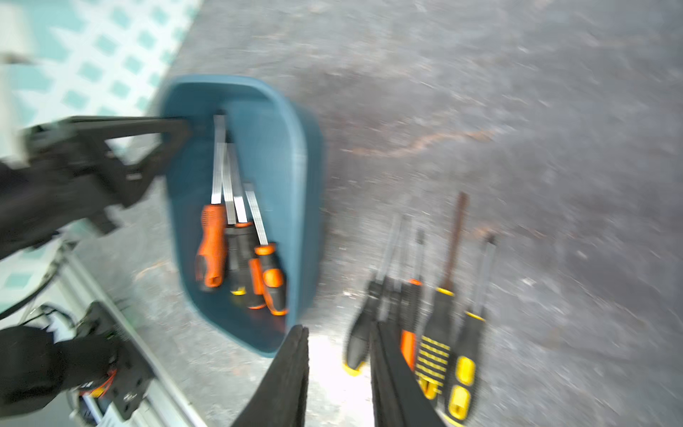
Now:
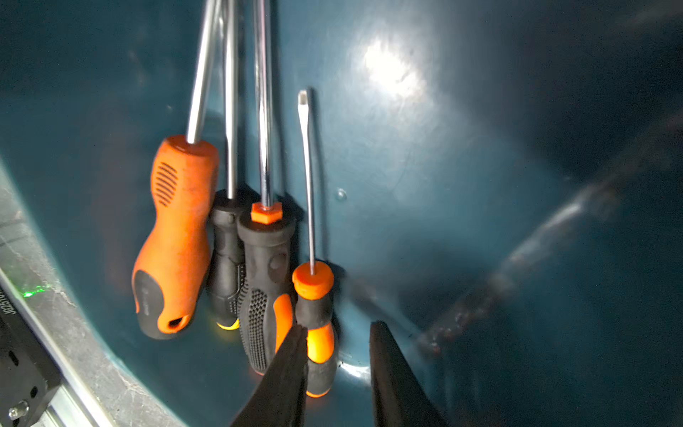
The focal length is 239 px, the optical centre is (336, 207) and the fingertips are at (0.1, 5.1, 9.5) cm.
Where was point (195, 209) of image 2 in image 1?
[218, 225]
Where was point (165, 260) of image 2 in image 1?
[208, 248]
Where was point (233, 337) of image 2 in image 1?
[240, 301]
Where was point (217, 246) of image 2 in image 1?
[228, 243]
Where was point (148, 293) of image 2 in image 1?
[201, 265]
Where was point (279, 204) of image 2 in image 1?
[250, 220]
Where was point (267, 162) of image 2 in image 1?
[242, 204]
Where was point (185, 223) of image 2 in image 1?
[214, 232]
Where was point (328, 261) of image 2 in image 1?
[273, 239]
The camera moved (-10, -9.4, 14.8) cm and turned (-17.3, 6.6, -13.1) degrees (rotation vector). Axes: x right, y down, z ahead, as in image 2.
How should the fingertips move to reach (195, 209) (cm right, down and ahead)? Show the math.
Match in image 1: (218, 225)
Lens distortion: small
Corrected for the turn = (218, 225) rotated by (17.3, -6.6, 13.1) degrees = (183, 117)
Disparity in y = 117 - 209 = -92 px
Pixels from centre = 117 - 207 = -90 px
Depth = (focal length * move down - pixels from centre * move ahead) / disparity = (239 * (-9.4) - (-90) * 14.8) / (-92) = (-2246.6 - (-1332)) / (-92) = -914.6 / (-92) = 9.9 cm
Right of the camera = (x - centre x) * depth / focal length = (195 - 336) * 9.9 / 239 = -5.8 cm
Down from the camera = (y - centre y) * depth / focal length = (209 - 207) * 9.9 / 239 = 0.1 cm
From the fingertips = (right, down, depth) - fingertips = (-5.8, 0.1, 9.9) - (0.1, 5.1, 9.5) = (-5.9, -5.0, 0.4) cm
If I closed now, would that point be between the fingertips? no
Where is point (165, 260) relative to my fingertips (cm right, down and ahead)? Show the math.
Match in image 1: (208, 248)
Lens distortion: small
Corrected for the turn = (208, 248) rotated by (17.3, -6.6, 13.1) degrees = (170, 140)
Disparity in y = 140 - 260 = -120 px
Pixels from centre = 140 - 207 = -67 px
Depth = (focal length * move down - pixels from centre * move ahead) / disparity = (239 * (-9.4) - (-67) * 14.8) / (-120) = (-2246.6 - (-991.6)) / (-120) = -1255 / (-120) = 10.5 cm
Right of the camera = (x - centre x) * depth / focal length = (165 - 336) * 10.5 / 239 = -7.5 cm
Down from the camera = (y - centre y) * depth / focal length = (260 - 207) * 10.5 / 239 = 2.3 cm
From the fingertips = (right, down, depth) - fingertips = (-7.5, 2.3, 10.5) - (0.1, 5.1, 9.5) = (-7.6, -2.8, 1.0) cm
If I closed now, would that point be between the fingertips? no
